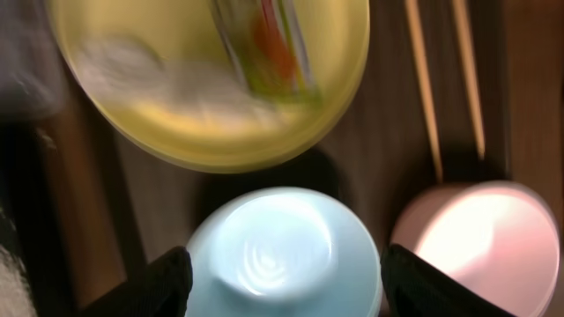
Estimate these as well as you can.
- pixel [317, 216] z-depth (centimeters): 21
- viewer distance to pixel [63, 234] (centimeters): 19
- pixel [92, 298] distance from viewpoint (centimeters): 20
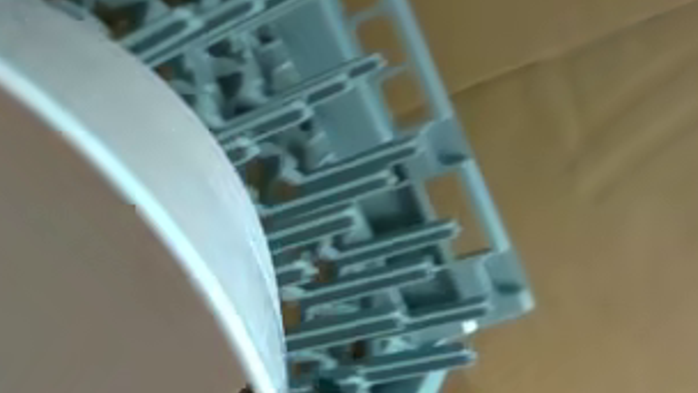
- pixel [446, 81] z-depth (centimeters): 56
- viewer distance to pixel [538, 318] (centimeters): 60
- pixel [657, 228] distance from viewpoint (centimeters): 55
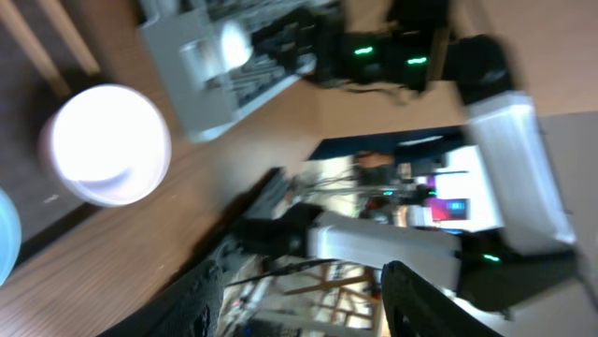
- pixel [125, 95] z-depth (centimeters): 32
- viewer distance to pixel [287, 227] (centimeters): 46
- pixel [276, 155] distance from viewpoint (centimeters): 69
